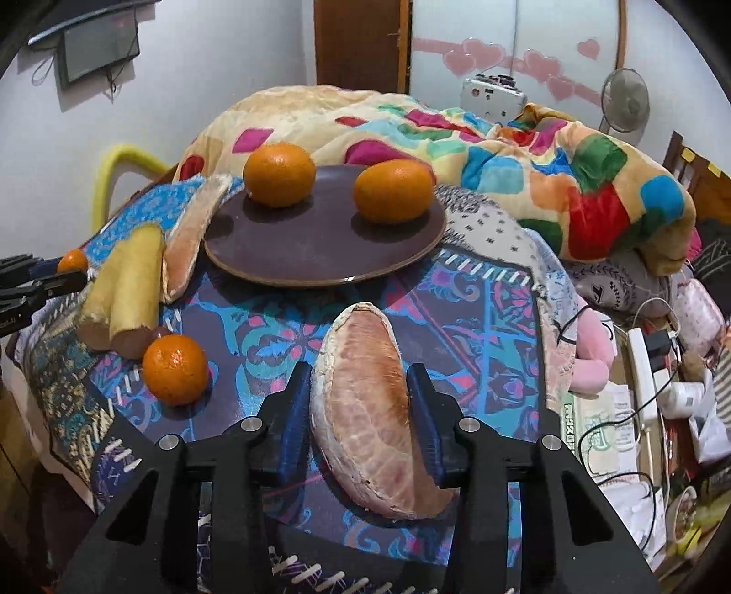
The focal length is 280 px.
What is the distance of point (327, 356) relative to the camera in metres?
0.108

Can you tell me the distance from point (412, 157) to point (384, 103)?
0.510 metres

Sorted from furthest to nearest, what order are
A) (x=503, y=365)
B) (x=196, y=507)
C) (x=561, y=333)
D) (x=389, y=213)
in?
(x=561, y=333) → (x=389, y=213) → (x=503, y=365) → (x=196, y=507)

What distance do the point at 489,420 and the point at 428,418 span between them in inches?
2.52

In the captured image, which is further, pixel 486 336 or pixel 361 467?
pixel 486 336

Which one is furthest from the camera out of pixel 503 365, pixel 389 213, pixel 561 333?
pixel 561 333

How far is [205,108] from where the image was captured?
1197 millimetres

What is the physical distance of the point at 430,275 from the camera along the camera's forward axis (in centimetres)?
18.5

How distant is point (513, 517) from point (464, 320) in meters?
0.117

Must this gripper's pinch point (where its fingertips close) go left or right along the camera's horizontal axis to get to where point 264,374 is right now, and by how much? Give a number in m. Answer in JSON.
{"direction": "left", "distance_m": 0.050}

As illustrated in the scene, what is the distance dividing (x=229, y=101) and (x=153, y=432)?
1991 mm

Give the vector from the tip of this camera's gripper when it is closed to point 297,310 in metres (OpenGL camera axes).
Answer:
(-0.037, 0.032, -0.040)

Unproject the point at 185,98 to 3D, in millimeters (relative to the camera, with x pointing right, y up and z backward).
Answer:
(-937, 1121, -1021)

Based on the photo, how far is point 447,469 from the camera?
6.2 centimetres

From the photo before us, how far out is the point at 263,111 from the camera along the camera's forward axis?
580mm

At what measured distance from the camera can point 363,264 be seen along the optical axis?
0.602 feet

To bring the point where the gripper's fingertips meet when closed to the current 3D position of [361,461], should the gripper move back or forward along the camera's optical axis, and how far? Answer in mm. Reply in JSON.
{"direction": "back", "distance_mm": 44}

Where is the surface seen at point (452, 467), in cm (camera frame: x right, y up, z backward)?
(2.5, -4.3, -6.2)

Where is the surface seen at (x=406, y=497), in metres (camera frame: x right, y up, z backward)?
(0.017, -0.069, -0.082)

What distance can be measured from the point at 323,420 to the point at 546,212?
1.557 ft

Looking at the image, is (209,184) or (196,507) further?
(209,184)

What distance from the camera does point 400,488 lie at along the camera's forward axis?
3.28 inches

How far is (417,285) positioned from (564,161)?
1.963 feet

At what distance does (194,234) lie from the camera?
0.181 m

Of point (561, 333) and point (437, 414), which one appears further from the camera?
point (561, 333)

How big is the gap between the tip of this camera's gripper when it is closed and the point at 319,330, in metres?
0.044

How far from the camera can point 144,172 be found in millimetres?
987
